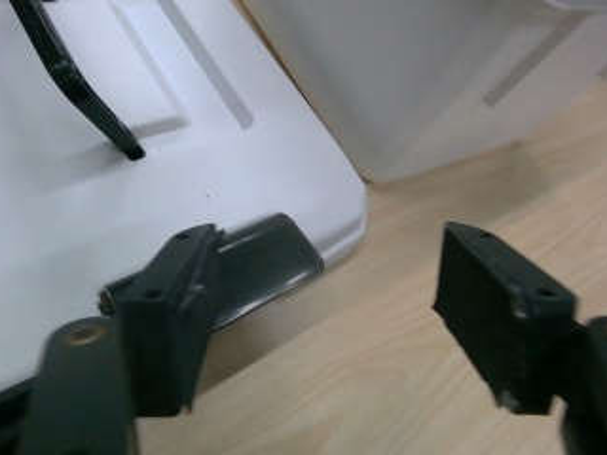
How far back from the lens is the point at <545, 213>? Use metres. 0.270m
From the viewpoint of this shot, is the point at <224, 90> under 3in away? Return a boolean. False
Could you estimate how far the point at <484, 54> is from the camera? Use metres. 0.150m
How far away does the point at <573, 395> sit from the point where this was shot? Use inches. 2.6in
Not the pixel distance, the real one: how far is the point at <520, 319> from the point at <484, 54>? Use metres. 0.115m
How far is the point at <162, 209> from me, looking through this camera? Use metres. 0.152m
